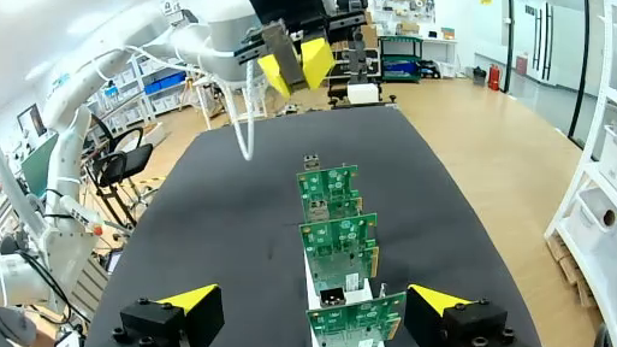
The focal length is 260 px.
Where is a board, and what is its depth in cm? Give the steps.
Pixel: (340, 247)
Edges: (309, 260), (377, 249)
Span in the image = sqrt((377 - 309)^2 + (260 - 249)^2) = 69 px
True span: about 6.7 cm
Distance = focal length * true span / span in the image = 260 * 6.7 / 69 = 25.2 cm
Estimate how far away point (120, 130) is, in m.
3.576
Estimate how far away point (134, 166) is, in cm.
136.8
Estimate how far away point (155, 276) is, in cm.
35.3
